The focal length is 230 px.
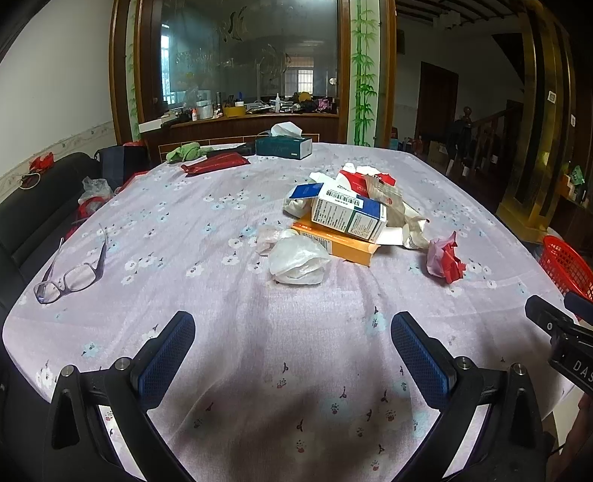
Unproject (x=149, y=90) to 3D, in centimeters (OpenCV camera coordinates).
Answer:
(-95.6, -99.6, 105.2)

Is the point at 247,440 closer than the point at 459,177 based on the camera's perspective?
Yes

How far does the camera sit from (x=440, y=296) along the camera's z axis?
21.0 cm

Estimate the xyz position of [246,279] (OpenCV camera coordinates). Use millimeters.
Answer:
(-52, 40, 237)

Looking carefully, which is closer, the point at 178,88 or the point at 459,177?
the point at 178,88

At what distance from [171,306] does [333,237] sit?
18.9cm

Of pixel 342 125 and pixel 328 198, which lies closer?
pixel 328 198

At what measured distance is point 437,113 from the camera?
3648mm

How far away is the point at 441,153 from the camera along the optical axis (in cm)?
296.5

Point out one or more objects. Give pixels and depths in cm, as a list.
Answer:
- orange box (338, 246): 25.4 cm
- tablecloth (227, 206): 37.7 cm
- white bag wad (299, 261): 20.3 cm

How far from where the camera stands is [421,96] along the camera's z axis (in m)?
3.54

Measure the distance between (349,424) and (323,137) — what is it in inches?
49.25

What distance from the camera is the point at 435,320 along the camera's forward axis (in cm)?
18.6

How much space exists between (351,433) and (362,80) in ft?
4.82

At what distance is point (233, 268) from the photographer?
250mm

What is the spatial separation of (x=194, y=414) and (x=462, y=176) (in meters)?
3.66

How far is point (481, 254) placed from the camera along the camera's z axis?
268 mm

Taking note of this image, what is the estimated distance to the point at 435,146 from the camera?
3.07 m
